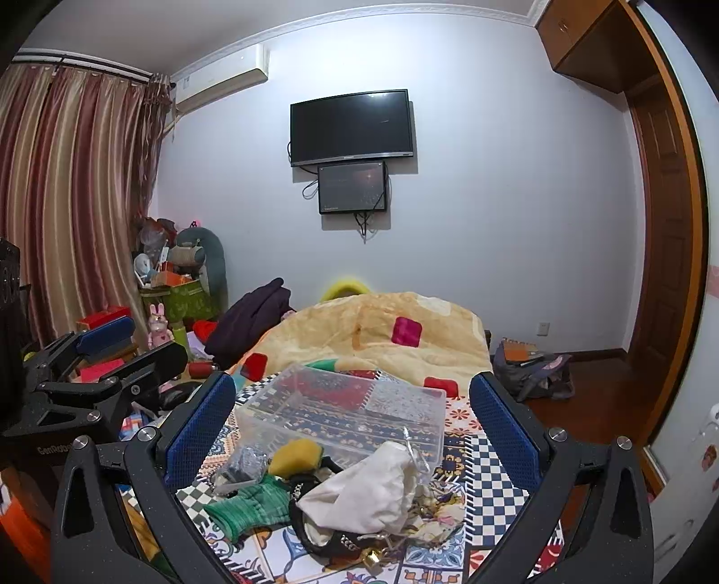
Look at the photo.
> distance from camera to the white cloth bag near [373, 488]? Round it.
Maybe 20 cm.
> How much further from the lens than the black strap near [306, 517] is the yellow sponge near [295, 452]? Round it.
Around 5 cm deeper.
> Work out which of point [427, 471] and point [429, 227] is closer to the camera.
Point [427, 471] is in front.
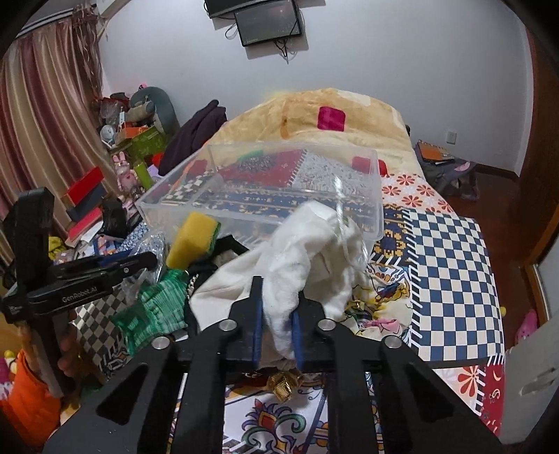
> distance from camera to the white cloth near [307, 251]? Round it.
Maybe 10 cm.
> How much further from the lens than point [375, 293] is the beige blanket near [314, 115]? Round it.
Around 45 cm deeper.
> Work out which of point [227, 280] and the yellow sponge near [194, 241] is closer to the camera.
Point [227, 280] is in front.
